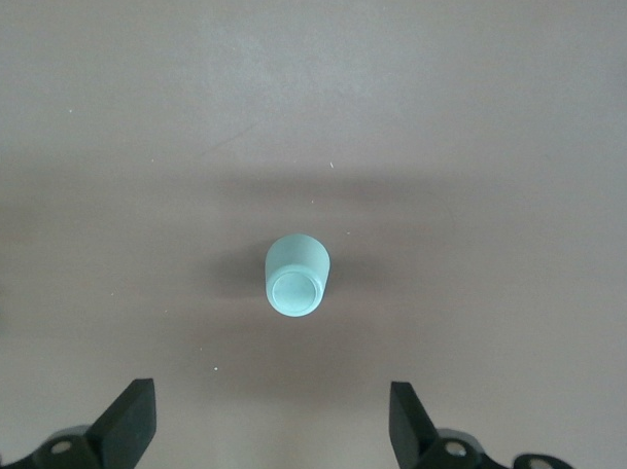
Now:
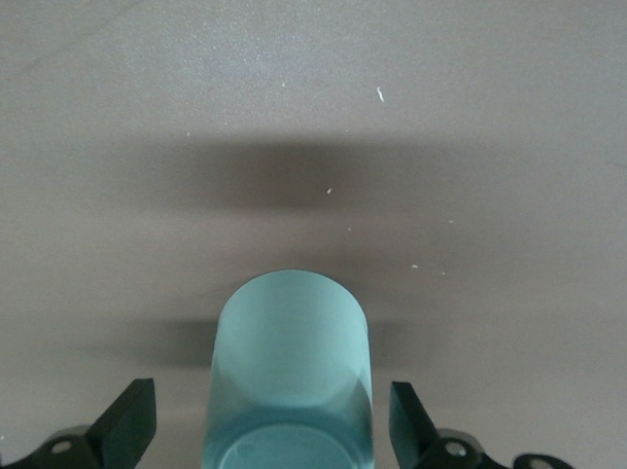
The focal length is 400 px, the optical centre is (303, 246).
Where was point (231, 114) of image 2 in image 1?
[275, 171]
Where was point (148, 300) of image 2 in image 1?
[237, 246]
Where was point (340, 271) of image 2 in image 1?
[318, 234]
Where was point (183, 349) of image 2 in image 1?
[250, 269]
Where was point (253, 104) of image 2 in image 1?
[283, 167]
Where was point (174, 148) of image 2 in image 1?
[252, 184]
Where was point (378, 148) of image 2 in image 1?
[332, 184]
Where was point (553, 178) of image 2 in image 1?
[404, 196]
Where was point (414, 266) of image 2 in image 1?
[349, 233]
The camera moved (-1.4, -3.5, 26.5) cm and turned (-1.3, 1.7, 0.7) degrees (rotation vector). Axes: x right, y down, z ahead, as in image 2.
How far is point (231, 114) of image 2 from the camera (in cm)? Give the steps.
Same point in image 1: (275, 171)
Lens distortion: small
With the camera's turn undone = (275, 171) rotated by (1.3, -1.7, -0.7) degrees = (262, 162)
Parallax in y = 162 - 114 = 48 px
Pixels from centre = 162 - 246 = -84 px
Depth = (focal length · move down - pixels from centre · move ahead) / parallax = (400 · (-3.5) - (-84) · 26.5) / 48 = (-1400 - (-2226)) / 48 = 826 / 48 = 17.2 cm
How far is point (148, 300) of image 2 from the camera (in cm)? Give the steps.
Same point in image 1: (237, 246)
Lens distortion: small
With the camera's turn undone = (237, 246) rotated by (1.3, -1.7, -0.7) degrees = (225, 238)
Parallax in x = 225 - 148 = 77 px
Pixels from centre = 225 - 303 = -78 px
Depth = (focal length · move right - pixels from centre · move ahead) / parallax = (400 · (-1.4) - (-78) · 26.5) / 77 = (-560 - (-2067)) / 77 = 1507 / 77 = 19.6 cm
